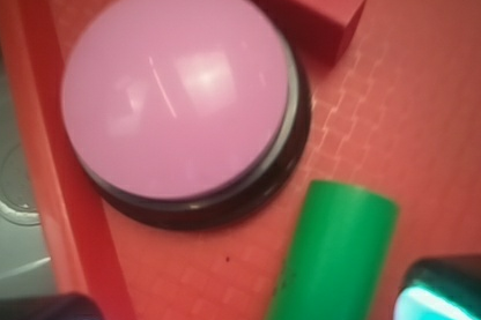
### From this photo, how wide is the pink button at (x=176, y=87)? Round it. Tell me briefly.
7 centimetres wide.

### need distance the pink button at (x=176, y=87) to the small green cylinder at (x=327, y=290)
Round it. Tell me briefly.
Somewhere around 7 centimetres.

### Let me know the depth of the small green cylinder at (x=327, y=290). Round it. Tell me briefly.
Estimated at 11 centimetres.

